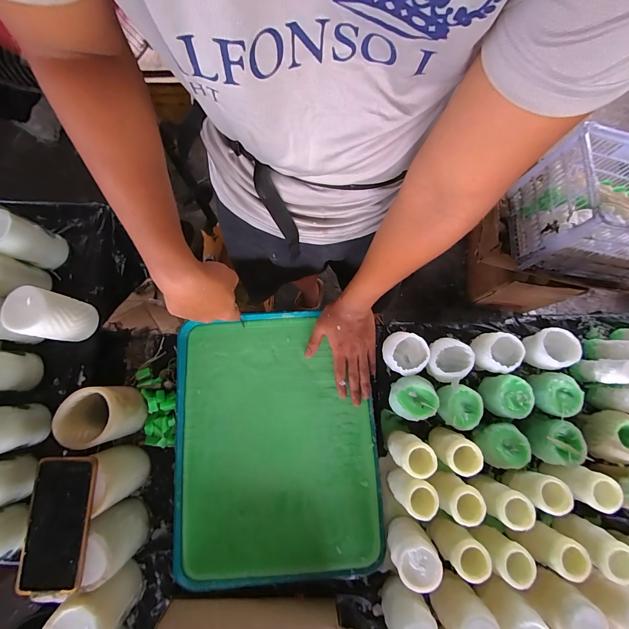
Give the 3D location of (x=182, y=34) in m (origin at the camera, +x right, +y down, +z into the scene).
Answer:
(-0.088, -0.186, 0.203)

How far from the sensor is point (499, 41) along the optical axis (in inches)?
8.01

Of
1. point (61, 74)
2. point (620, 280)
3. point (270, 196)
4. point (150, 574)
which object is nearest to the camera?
point (61, 74)

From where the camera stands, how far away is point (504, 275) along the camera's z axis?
102.9 centimetres

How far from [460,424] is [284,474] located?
1.004 ft

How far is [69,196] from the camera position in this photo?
54.30 inches

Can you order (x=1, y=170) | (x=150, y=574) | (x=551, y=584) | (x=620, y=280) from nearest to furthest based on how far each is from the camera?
(x=551, y=584) → (x=150, y=574) → (x=620, y=280) → (x=1, y=170)

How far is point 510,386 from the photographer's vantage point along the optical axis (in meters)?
0.513

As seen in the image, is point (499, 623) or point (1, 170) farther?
point (1, 170)

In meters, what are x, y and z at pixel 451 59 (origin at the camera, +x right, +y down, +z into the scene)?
(0.101, -0.189, 0.225)

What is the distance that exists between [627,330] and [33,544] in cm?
98.9

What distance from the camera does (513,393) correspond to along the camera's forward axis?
0.512 metres

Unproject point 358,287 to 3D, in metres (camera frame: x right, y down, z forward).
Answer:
(0.068, -0.043, 0.472)

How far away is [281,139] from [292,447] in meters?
0.471

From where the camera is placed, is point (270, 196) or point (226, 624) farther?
point (226, 624)

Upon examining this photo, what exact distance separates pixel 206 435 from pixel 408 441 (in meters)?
0.337

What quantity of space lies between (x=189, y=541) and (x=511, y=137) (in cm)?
66.2

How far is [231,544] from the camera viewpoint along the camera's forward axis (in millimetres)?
493

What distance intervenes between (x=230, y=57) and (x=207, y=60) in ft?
0.058

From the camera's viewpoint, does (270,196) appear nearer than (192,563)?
Yes

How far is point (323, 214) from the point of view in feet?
1.417

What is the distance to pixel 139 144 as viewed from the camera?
0.309 meters

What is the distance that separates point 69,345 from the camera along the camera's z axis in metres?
0.508
